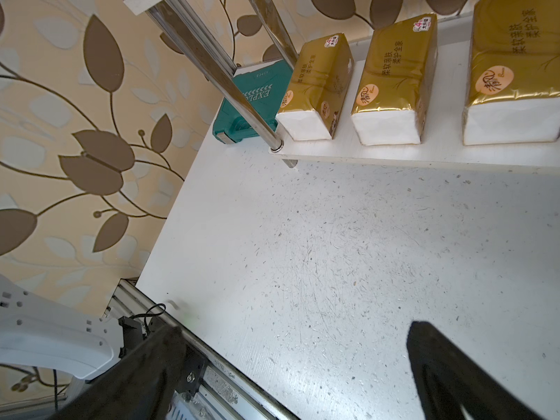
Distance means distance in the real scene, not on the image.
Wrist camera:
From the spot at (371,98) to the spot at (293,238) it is 258 mm.
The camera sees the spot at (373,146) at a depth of 359 mm.
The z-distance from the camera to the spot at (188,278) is 561 mm.
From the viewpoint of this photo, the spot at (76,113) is 562 mm away.
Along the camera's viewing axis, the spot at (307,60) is 392 mm out.
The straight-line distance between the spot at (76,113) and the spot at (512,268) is 856 mm.
